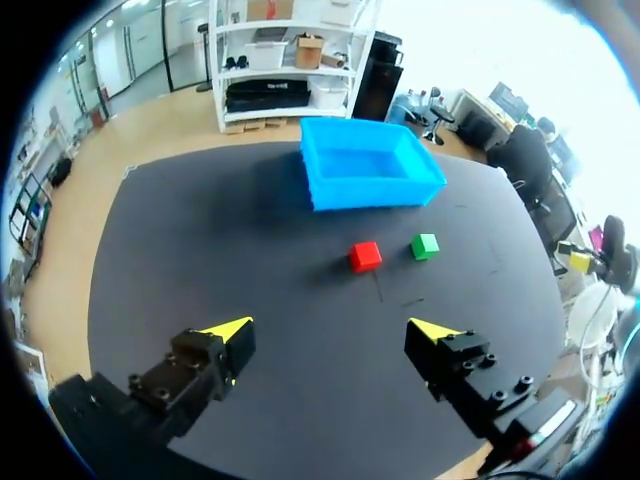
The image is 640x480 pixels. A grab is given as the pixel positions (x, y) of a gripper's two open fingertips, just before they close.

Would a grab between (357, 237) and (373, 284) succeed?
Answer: Yes

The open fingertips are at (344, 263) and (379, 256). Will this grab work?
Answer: Yes

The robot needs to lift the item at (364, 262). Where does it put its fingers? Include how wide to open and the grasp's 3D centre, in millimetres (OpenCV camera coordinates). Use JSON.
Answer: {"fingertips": [[346, 236], [380, 284]], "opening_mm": 82, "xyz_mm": [46, 21, 285]}

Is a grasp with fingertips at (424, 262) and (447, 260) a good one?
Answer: No

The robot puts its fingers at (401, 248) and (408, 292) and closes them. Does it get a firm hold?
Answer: No

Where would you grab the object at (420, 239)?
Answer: [[419, 231], [425, 269]]

